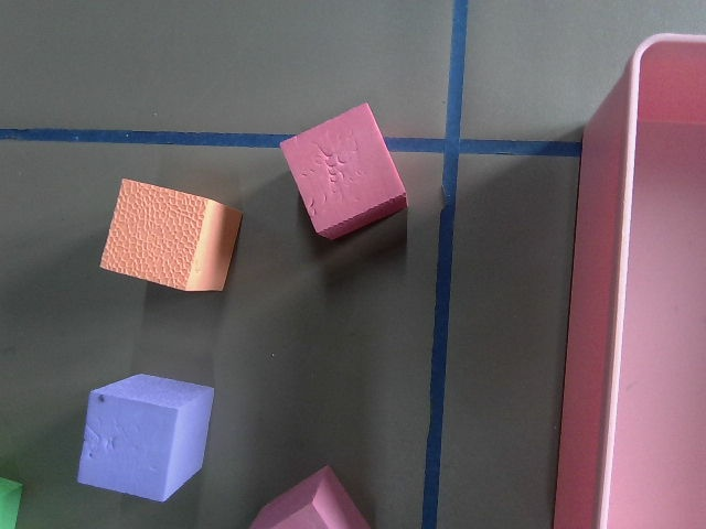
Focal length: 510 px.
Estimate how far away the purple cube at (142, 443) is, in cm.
34.6
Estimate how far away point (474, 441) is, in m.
0.352
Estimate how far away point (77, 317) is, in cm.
39.1
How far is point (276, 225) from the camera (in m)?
0.375
